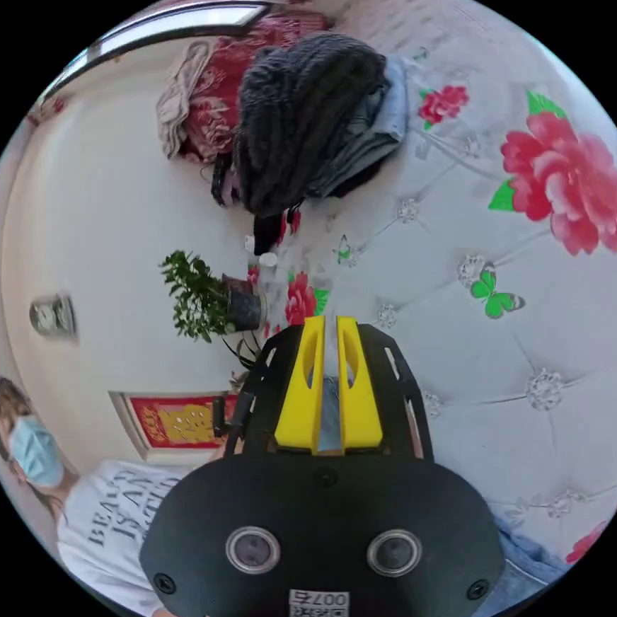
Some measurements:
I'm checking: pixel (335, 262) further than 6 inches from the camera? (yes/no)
yes
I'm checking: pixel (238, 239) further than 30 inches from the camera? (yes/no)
yes
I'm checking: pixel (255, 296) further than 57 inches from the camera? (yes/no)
no
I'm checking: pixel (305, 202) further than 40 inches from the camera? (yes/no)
no
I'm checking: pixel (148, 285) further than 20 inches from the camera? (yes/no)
yes
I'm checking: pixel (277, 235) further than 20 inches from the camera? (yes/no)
yes
